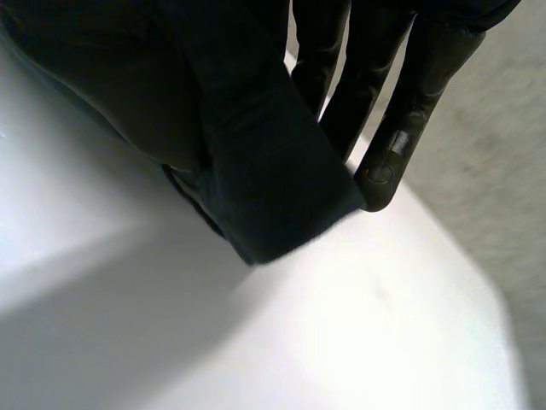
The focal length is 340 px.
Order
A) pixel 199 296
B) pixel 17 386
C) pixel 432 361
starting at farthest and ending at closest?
pixel 432 361
pixel 199 296
pixel 17 386

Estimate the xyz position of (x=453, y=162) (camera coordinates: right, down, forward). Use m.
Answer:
(0.350, -0.075, 0.637)

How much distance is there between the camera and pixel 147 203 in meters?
0.238

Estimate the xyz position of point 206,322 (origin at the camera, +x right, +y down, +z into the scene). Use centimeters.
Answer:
(-4.0, 7.6, 21.2)

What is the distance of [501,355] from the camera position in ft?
1.558

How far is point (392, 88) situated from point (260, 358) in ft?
1.939

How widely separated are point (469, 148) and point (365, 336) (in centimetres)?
47.9

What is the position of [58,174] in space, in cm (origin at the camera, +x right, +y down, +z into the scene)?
(-13.3, -1.7, 20.9)

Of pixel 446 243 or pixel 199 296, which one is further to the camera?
pixel 446 243

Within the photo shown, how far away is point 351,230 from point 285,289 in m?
0.159

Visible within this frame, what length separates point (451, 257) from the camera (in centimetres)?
59.4

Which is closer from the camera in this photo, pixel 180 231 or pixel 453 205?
pixel 180 231

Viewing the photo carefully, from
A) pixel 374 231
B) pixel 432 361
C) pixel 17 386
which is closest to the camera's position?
pixel 17 386

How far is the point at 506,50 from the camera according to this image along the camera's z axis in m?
0.553

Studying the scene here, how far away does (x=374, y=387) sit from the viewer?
0.270 m

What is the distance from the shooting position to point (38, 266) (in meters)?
0.173

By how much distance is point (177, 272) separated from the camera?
22.0cm

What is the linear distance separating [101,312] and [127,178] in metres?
0.099

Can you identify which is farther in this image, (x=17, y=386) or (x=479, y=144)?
(x=479, y=144)

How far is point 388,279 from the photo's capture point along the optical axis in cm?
38.6

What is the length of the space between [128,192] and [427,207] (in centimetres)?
61.3

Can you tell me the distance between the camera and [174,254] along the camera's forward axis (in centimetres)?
22.8

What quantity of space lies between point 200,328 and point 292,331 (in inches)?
3.00
